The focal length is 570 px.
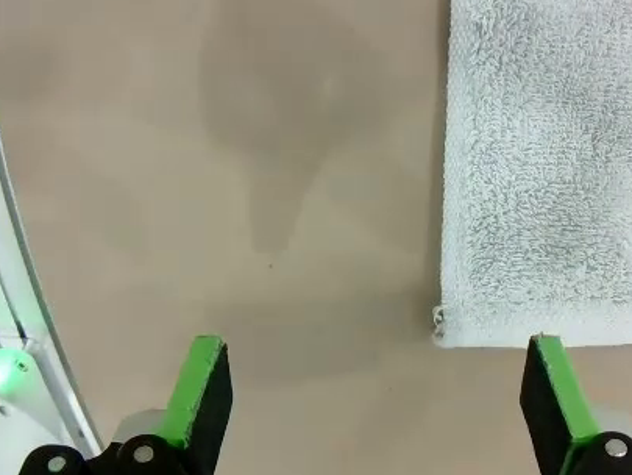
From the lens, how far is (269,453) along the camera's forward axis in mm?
218

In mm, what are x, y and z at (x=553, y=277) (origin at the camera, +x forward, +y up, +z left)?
(171, -13, -76)

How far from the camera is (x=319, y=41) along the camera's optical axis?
14.0cm

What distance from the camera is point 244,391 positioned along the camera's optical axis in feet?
0.659

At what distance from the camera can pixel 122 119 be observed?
0.153 m

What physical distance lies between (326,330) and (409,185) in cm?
5.7

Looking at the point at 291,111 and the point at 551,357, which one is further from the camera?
the point at 291,111

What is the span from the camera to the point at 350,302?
0.179m

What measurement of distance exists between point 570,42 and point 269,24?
80 millimetres

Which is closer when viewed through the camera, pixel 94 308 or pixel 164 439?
pixel 164 439

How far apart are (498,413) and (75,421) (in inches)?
13.84

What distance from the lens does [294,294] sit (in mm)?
178

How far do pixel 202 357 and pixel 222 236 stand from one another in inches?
2.00

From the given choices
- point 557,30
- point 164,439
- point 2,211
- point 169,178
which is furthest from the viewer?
point 2,211

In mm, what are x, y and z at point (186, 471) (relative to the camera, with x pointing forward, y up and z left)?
(100, -44, 25)

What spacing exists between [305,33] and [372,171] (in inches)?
1.67

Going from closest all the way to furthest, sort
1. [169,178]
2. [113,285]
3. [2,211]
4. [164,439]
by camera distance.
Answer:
1. [164,439]
2. [169,178]
3. [113,285]
4. [2,211]

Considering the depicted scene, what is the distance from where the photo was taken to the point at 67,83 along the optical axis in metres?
0.148

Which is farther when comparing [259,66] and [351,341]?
[351,341]

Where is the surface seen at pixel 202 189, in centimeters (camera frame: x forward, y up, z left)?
(16.2, 1.4, 3.3)

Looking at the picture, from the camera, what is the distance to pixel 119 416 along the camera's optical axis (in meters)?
0.214

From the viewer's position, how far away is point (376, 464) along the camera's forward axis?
218 millimetres

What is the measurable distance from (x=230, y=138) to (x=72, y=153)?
0.050 metres
